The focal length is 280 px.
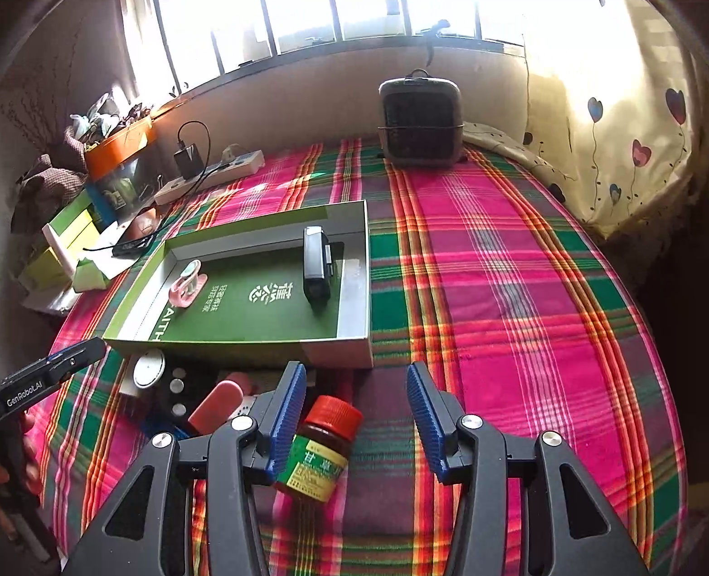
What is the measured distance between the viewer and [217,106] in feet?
1.63

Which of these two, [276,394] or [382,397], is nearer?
[276,394]

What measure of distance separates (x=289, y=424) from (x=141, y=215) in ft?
1.74

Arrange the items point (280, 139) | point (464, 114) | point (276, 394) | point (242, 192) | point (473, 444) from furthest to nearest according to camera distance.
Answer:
point (280, 139) > point (464, 114) > point (242, 192) > point (276, 394) > point (473, 444)

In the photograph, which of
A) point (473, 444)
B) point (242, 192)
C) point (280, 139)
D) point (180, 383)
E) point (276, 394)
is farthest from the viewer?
point (280, 139)

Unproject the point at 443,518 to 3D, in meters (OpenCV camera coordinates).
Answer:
(0.046, 0.117, 0.101)

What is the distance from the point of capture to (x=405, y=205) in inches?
11.75

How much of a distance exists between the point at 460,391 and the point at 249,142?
25.67 inches

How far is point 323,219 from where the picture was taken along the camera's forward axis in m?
0.26

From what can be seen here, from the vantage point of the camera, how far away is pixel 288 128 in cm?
53.2

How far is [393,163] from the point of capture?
0.39 meters

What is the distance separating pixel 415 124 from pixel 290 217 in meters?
0.22

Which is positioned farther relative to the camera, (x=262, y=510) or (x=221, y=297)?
(x=221, y=297)

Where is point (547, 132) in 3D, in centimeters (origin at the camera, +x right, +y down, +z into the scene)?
(38.1, -31.3, 38.9)

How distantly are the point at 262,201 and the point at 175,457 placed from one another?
1.174 ft

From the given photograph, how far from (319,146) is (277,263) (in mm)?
371

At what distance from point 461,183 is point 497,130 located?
265mm

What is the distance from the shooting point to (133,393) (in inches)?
6.10

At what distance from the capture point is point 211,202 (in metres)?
0.41

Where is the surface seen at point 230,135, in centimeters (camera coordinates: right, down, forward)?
(-29.3, -36.6, 54.8)

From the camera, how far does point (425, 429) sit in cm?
8.3

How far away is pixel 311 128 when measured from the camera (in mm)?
529

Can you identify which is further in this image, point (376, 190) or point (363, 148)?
point (363, 148)
